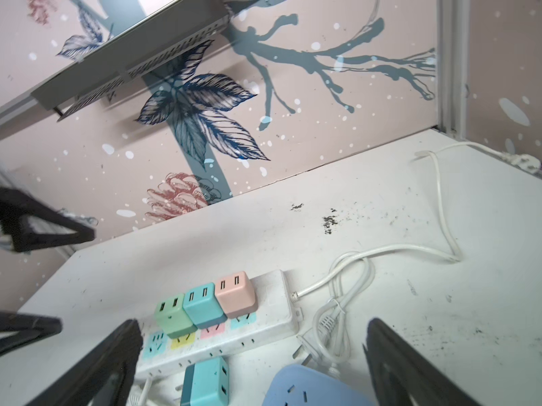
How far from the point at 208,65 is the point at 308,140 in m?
0.304

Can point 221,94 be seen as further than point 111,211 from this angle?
No

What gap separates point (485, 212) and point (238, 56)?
20.87 inches

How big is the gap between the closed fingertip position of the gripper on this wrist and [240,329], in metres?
0.202

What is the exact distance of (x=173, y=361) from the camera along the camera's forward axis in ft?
0.889

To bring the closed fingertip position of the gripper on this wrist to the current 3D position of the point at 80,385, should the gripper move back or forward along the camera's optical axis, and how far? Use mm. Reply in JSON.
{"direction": "back", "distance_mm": 35}

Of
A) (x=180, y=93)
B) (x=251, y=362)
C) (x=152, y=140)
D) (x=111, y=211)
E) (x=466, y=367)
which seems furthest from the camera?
(x=111, y=211)

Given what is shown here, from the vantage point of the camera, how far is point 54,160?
25.02 inches

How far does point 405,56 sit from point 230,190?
0.523 meters

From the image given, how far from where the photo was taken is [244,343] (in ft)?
0.891

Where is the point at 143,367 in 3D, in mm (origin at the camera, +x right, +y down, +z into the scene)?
(-158, 191, 273)

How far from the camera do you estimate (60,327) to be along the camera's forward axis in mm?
163

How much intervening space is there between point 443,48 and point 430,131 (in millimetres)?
158

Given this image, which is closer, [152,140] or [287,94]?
[287,94]

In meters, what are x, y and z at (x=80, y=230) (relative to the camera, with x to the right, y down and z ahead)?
(-0.206, 0.028, 0.230)

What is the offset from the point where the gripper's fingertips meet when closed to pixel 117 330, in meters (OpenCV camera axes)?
(-0.048, -0.005, -0.015)

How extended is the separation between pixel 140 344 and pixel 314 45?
0.592 meters

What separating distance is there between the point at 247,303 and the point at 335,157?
0.474 meters

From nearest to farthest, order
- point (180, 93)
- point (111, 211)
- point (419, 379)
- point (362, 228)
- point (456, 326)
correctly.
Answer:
point (419, 379), point (456, 326), point (362, 228), point (180, 93), point (111, 211)

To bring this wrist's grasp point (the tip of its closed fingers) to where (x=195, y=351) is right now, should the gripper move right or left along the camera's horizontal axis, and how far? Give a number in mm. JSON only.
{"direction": "left", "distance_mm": 83}

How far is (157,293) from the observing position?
1.397 ft

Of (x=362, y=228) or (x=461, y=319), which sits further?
(x=362, y=228)

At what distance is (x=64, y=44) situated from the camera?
0.504 m

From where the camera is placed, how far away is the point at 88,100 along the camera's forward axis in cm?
42.9

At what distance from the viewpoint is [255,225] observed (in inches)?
19.35

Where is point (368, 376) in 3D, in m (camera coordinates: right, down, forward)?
(0.091, 0.154, 0.228)

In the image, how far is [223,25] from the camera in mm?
384
